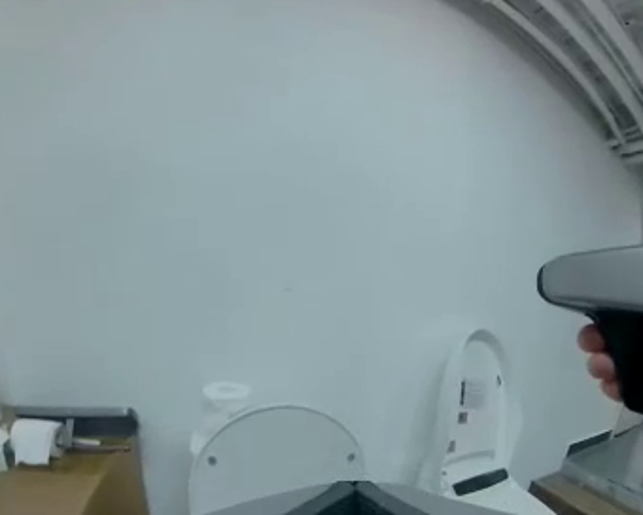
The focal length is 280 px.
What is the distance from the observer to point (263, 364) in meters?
0.749

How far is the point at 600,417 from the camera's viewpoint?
1.231 metres

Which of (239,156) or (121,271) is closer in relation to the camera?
(121,271)

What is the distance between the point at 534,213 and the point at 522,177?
0.172 meters

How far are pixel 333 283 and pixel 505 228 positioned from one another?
2.603ft

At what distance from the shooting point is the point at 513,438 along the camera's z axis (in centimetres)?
80.8

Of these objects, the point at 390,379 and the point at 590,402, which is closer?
the point at 390,379

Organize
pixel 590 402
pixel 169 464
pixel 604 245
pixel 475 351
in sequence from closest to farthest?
pixel 169 464, pixel 475 351, pixel 590 402, pixel 604 245

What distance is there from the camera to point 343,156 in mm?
908

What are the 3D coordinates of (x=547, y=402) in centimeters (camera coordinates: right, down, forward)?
(115.2, 66.8, 105.4)

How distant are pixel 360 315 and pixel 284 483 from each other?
0.524 m

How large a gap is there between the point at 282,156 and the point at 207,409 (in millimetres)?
698

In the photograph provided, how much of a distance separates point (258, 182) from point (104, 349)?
611mm

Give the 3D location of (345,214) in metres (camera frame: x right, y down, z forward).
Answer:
(0.070, -0.130, 0.882)

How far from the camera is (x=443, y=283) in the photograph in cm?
95.1

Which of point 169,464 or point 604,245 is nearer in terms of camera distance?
point 169,464

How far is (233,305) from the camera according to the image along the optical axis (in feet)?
2.480

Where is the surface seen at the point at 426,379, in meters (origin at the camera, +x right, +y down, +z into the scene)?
(0.364, 0.411, 0.878)

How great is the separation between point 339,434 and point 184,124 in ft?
2.948

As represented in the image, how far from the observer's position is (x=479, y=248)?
1.020 m

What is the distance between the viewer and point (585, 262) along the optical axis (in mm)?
124

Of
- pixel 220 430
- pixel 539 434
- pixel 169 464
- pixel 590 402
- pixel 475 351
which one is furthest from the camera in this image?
pixel 590 402

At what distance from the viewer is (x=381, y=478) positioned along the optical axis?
2.543 feet
